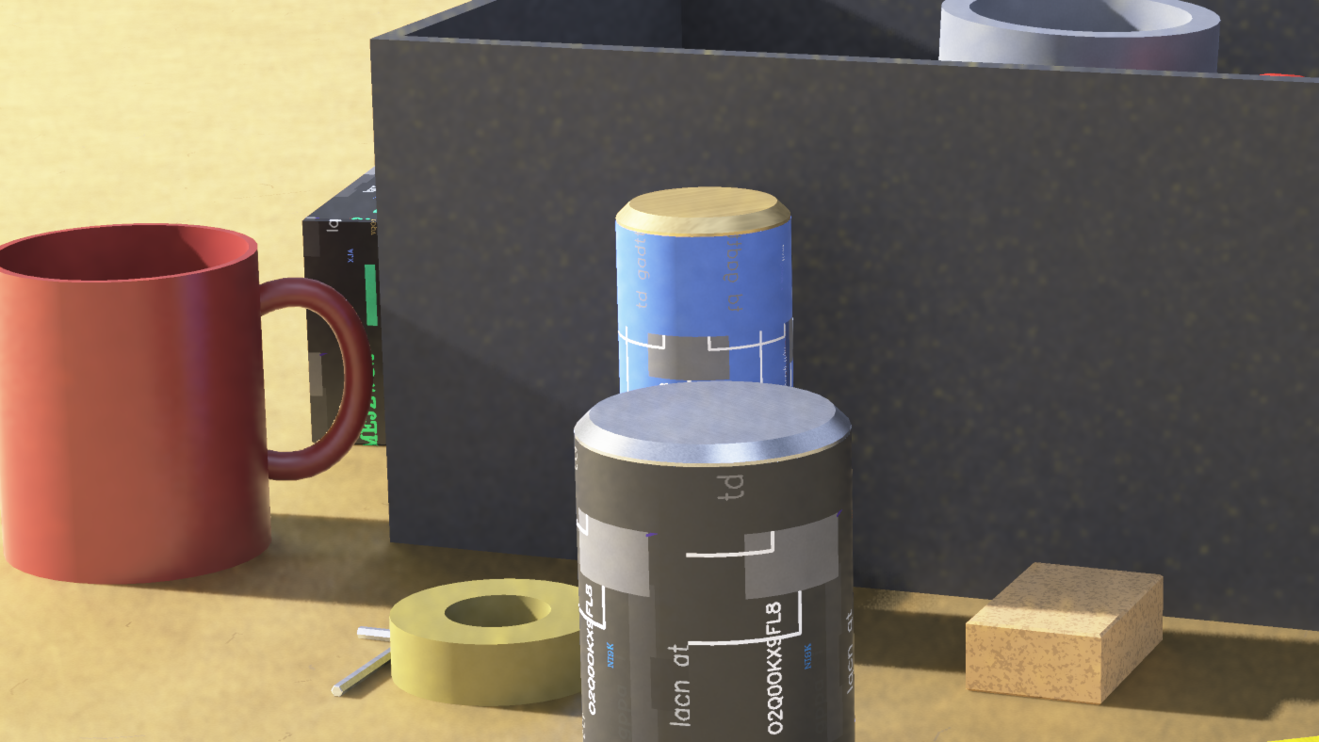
What is the depth value of the mug at (149, 401)?
(A) 2.2 ft
(B) 4.3 ft

B

What is the depth value of the box at (1064, 633)?
(A) 8.5 ft
(B) 3.9 ft

B

What is the depth value of the point at (54, 723)?
(A) 2.0 ft
(B) 3.9 ft

B

What is the depth value of the hex key at (367, 667)?
(A) 8.1 ft
(B) 4.0 ft

B

